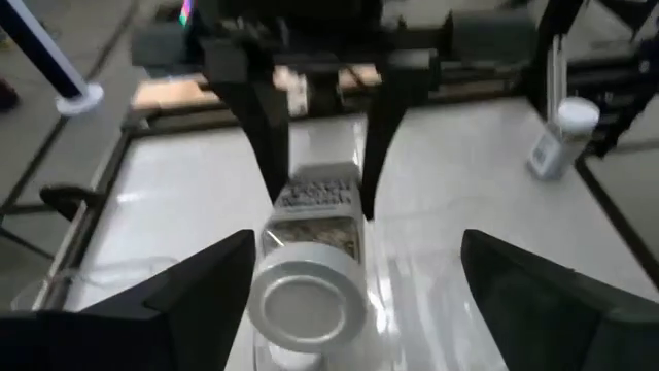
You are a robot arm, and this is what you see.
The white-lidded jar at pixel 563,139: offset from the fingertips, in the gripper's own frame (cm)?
right by 28.3 centimeters, down by 2.9 centimeters and forward by 32.0 centimeters
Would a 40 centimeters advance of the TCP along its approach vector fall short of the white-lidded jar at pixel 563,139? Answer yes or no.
no
